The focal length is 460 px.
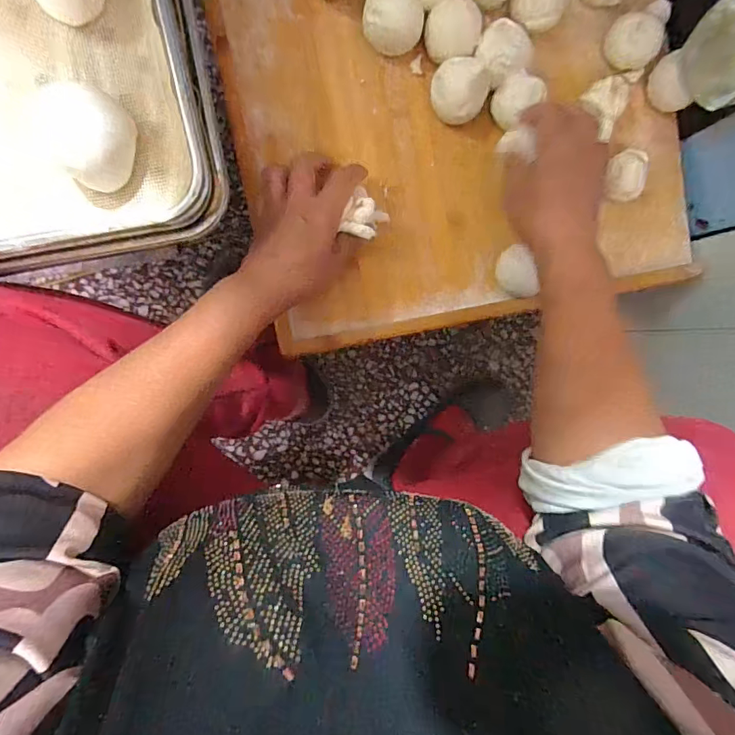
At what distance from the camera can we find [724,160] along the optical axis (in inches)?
17.75

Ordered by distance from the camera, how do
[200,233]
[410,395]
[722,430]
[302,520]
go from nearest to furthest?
1. [302,520]
2. [200,233]
3. [722,430]
4. [410,395]

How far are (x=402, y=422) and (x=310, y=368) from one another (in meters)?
0.163

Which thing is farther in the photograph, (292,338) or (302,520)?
(292,338)

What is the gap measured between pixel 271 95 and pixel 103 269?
0.372m

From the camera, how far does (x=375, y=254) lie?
1.442 ft

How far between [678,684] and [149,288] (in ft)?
2.222

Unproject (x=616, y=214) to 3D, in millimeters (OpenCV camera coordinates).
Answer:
(248, -152, 465)

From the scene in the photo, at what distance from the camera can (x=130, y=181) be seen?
32.6 centimetres

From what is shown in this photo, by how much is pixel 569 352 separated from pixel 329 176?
0.781ft

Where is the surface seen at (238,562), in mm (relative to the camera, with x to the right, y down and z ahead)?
(-59, 90, 206)

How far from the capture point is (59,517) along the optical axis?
0.215 metres

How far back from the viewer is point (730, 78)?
41.8cm

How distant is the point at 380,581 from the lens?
0.724 ft

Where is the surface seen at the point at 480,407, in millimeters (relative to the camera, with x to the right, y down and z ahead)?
(177, 64, 714)

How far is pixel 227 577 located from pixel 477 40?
0.462m

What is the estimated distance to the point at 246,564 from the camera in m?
0.206

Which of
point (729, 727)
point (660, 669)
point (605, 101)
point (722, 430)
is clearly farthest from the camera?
point (605, 101)

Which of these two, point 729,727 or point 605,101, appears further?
point 605,101

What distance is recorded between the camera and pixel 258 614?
18.5 centimetres

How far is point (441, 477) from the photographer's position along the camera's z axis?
0.557 m

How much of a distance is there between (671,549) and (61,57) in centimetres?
49.1

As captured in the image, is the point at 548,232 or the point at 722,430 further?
the point at 722,430
